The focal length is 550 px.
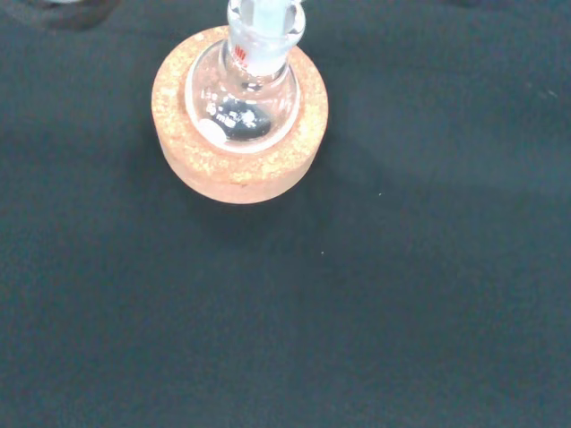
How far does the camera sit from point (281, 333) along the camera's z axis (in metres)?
0.247

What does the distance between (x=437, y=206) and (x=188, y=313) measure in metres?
0.132

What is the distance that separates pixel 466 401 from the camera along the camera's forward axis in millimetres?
249

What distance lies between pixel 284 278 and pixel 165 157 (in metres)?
0.081

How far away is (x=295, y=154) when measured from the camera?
9.48 inches

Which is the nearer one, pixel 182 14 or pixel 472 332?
pixel 472 332

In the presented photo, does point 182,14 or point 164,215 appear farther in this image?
point 182,14

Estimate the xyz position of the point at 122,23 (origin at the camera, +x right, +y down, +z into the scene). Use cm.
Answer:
(-8.3, -9.7, 28.0)

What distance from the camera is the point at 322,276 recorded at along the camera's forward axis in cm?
25.7

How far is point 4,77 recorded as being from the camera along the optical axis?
26.4cm

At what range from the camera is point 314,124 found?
0.803ft

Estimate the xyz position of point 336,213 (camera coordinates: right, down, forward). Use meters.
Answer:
(0.025, 0.000, 0.266)

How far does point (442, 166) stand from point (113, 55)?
0.572ft

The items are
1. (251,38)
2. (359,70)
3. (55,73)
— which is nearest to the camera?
(251,38)

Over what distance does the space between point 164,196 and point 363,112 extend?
0.110 m

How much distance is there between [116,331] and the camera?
238mm

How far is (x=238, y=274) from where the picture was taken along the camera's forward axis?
0.252 metres
